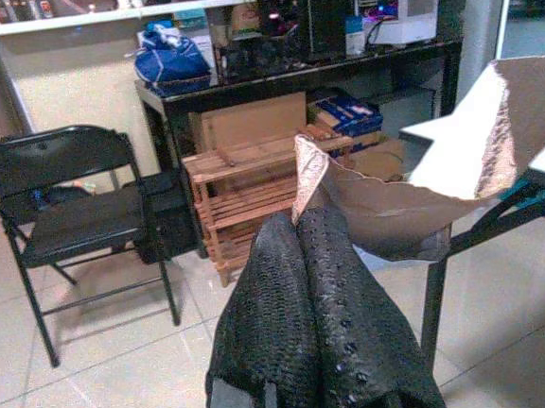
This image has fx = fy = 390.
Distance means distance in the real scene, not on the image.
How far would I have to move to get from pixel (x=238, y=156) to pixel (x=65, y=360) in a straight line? Roughly 85.2 cm
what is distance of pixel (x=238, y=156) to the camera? Roughly 135.3 cm
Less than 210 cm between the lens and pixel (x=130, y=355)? Yes
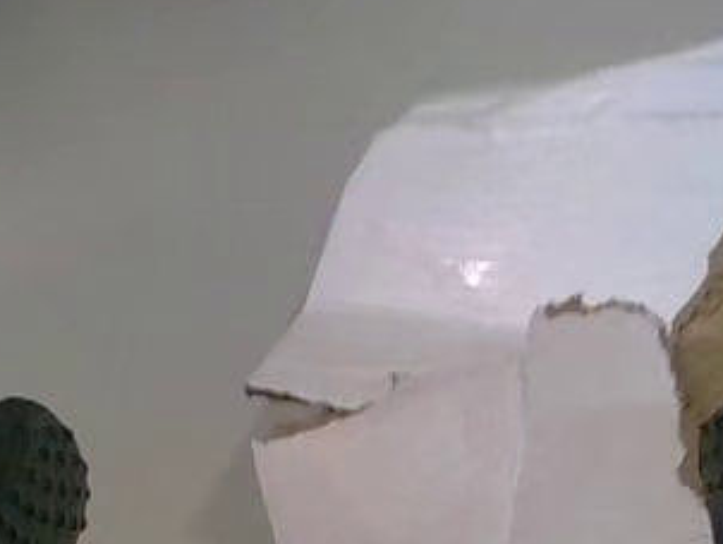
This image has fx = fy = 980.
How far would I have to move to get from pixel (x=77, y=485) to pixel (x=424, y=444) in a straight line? Roughly 9.8 cm
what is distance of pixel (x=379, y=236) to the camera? Roughly 25.3 cm
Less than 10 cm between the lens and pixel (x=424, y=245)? No
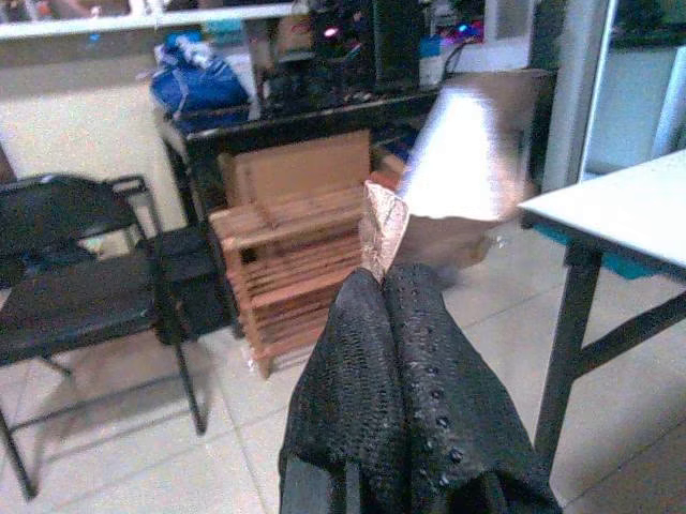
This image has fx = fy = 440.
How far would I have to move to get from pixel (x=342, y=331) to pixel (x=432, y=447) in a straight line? Roughly 2.2 cm
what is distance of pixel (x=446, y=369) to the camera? Roughly 6.3 cm
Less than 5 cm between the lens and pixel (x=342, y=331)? No
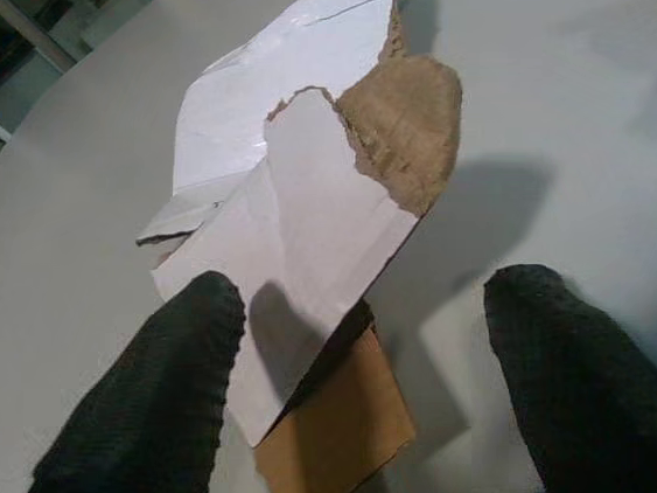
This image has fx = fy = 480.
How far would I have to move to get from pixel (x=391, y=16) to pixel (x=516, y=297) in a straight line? Roughly 12.8 cm
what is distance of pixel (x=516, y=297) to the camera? Roughly 8.7 cm
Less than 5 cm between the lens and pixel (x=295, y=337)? No
